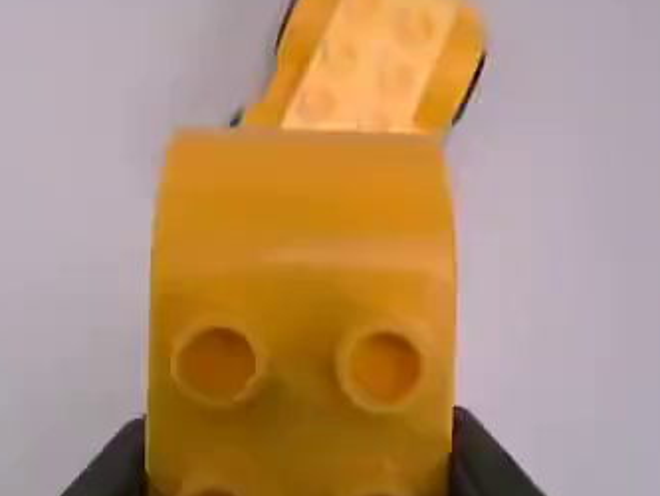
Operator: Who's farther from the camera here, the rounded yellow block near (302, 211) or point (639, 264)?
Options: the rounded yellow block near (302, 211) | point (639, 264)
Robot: point (639, 264)
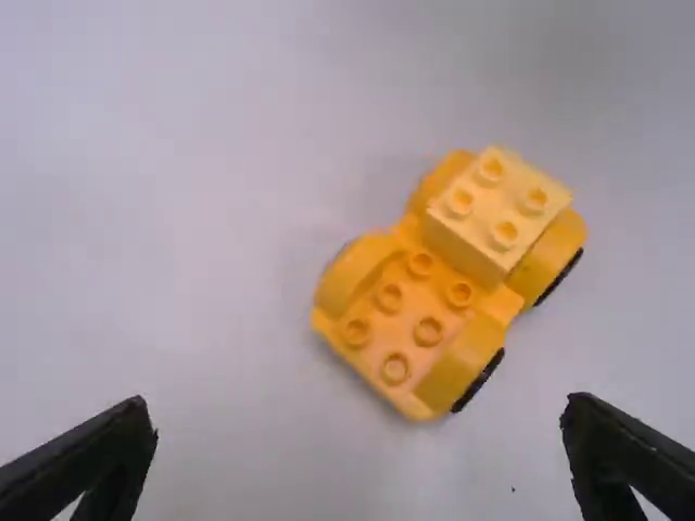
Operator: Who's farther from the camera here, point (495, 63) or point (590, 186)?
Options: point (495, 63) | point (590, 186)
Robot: point (495, 63)
